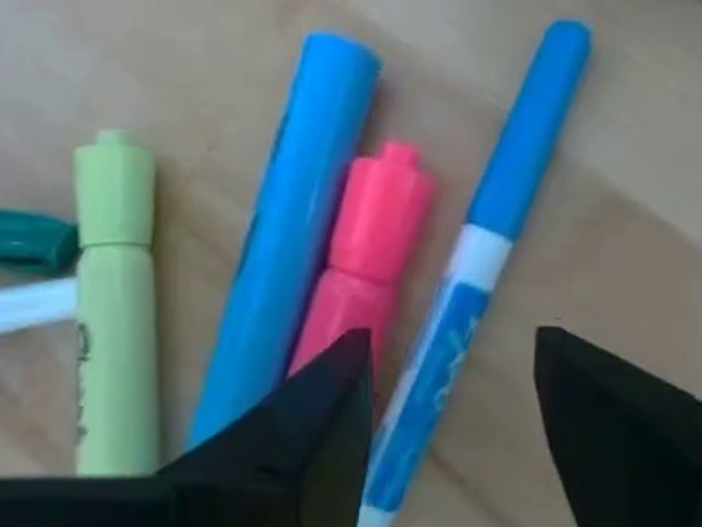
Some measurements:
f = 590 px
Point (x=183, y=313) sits 14.9 cm from the camera.
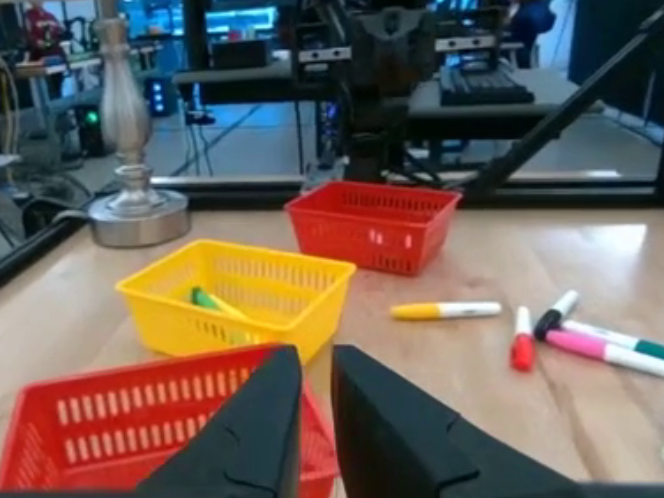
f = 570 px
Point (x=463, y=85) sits 116.6 cm from the camera.
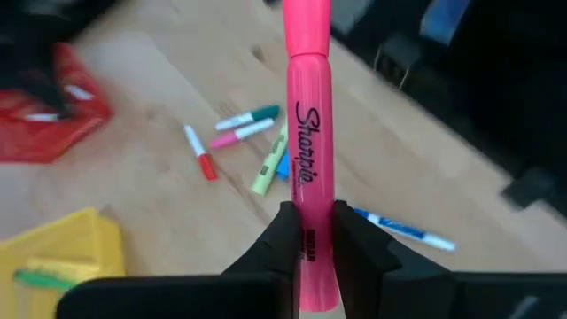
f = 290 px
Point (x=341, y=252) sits 8.7 cm from the camera.
